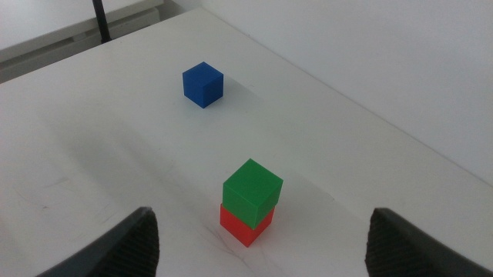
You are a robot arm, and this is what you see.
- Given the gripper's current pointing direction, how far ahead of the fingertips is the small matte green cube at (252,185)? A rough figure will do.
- approx. 24 cm
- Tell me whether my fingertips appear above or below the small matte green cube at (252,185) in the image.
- below
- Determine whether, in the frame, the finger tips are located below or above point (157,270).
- above
